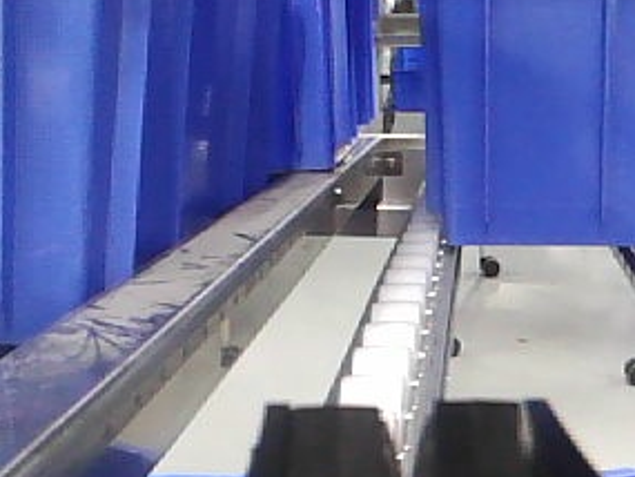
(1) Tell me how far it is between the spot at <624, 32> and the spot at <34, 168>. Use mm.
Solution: 326 millimetres
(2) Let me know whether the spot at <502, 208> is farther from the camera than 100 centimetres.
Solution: no
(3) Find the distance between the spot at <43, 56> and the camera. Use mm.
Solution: 394 millimetres
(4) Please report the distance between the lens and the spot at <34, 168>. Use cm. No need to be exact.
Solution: 40 centimetres
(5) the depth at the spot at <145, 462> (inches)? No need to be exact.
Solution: 14 inches
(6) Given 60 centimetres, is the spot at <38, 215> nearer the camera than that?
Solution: yes
